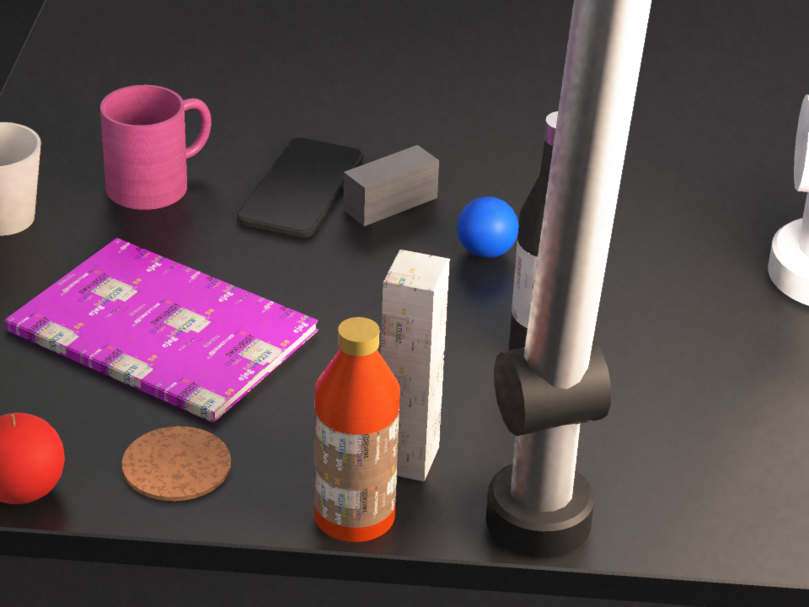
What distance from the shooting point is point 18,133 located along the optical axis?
71.31 inches

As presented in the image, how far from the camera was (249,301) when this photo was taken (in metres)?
1.71

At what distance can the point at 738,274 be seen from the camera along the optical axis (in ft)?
5.88

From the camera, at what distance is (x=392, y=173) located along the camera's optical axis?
72.20 inches

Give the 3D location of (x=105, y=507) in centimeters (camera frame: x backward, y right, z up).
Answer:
(-150.8, -23.3, -15.9)

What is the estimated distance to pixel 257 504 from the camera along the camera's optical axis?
1.52 metres

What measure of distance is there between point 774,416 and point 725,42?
66.0 centimetres

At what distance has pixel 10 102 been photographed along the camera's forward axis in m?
2.00

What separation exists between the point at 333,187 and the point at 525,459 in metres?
0.51

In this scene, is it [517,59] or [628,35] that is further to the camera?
[517,59]

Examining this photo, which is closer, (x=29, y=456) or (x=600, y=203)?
(x=600, y=203)

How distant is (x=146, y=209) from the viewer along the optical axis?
1.85 m

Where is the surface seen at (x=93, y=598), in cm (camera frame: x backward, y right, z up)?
(-273.3, -44.0, -41.8)

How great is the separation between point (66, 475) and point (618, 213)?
0.62m

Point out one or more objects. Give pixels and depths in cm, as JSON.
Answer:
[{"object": "mug", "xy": [148, 145], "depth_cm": 180.7}, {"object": "coaster", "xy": [176, 463], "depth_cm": 154.6}]

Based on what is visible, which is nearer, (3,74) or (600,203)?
(600,203)

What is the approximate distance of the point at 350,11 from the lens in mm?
2188

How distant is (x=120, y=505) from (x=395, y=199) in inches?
18.62
